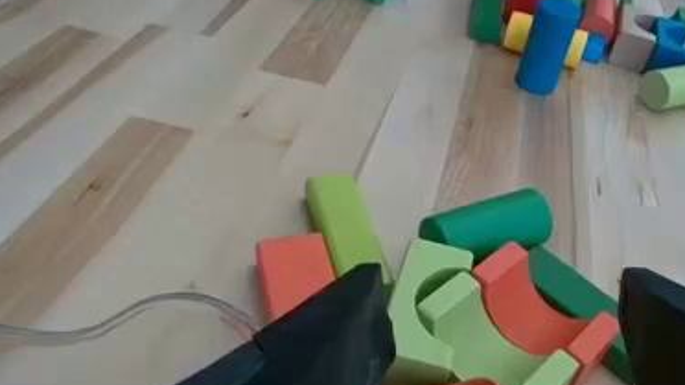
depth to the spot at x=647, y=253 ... 301 mm
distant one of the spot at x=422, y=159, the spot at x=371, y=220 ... the spot at x=422, y=159
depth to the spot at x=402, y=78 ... 414 mm
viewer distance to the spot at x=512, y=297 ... 249 mm
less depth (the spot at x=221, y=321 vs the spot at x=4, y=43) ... the spot at x=221, y=321
